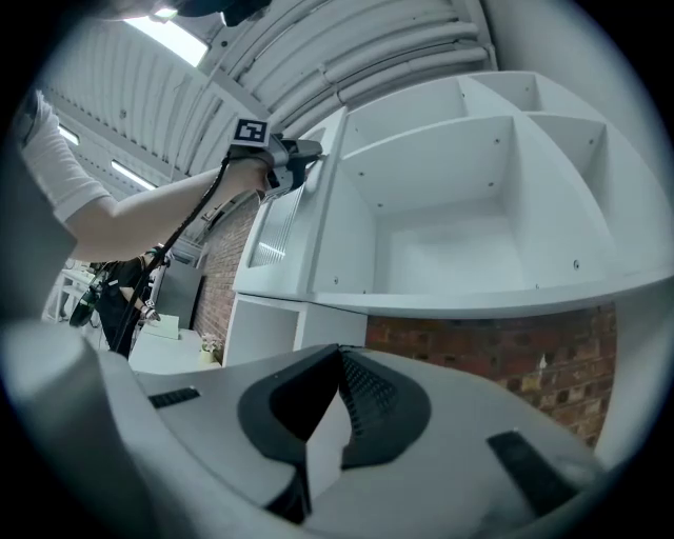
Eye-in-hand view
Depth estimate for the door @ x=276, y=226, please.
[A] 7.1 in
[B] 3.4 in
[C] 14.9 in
[C] 14.9 in
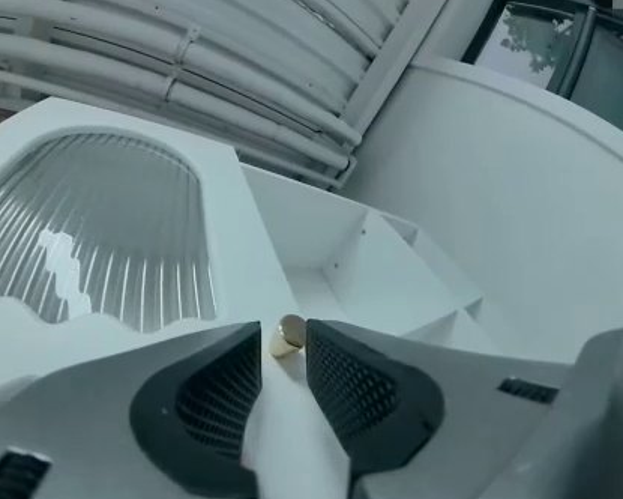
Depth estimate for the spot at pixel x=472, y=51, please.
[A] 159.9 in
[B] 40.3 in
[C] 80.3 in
[B] 40.3 in
